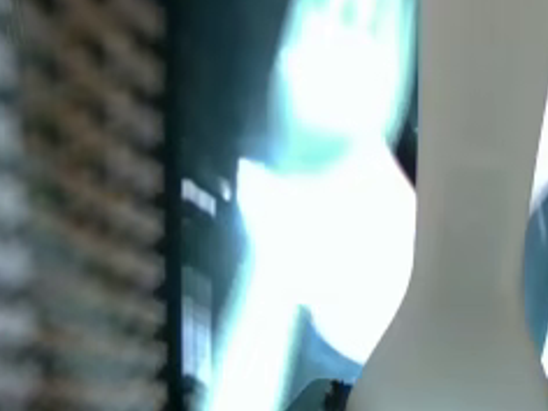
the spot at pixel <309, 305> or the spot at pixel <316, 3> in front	the spot at pixel <316, 3>
